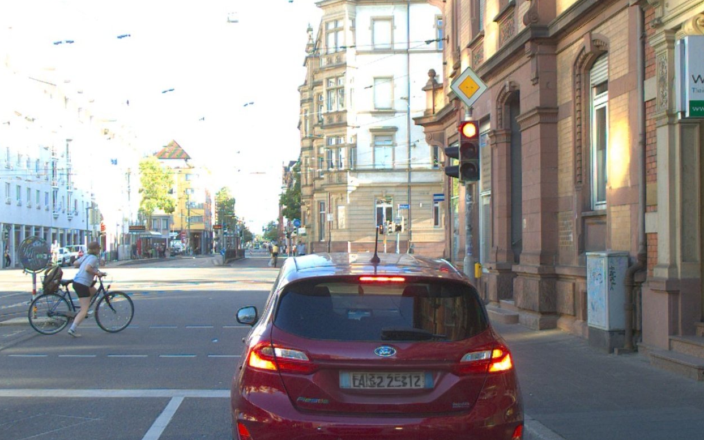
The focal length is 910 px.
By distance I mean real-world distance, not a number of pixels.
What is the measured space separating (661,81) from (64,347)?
9.11 meters

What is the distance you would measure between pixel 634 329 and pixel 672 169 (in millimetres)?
2105

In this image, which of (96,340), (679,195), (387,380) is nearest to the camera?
(387,380)

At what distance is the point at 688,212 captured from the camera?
10.8 meters

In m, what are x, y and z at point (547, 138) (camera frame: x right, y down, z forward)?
(3.26, -1.30, 15.38)

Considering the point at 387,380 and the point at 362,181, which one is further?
the point at 362,181

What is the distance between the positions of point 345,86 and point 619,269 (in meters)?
52.1

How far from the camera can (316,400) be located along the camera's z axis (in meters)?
4.87

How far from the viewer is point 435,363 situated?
15.9 feet

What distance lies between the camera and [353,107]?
6374cm

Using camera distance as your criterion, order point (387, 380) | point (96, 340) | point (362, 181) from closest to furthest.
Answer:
point (387, 380) < point (96, 340) < point (362, 181)

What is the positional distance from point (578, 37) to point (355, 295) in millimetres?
10562

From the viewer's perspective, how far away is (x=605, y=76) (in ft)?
45.6

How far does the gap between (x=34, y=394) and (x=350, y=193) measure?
5458 cm

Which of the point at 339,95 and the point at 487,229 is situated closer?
the point at 487,229

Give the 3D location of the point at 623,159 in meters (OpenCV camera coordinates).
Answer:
(3.72, -0.79, 12.61)

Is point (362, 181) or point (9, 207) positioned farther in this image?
point (9, 207)

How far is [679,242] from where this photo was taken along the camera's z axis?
1090cm

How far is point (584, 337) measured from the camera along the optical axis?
45.2 ft

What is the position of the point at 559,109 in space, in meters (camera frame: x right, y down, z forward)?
(3.45, -1.75, 15.32)

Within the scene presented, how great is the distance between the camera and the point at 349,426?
473 centimetres

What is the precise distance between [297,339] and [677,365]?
21.6 ft

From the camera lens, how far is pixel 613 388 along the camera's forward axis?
9.21m
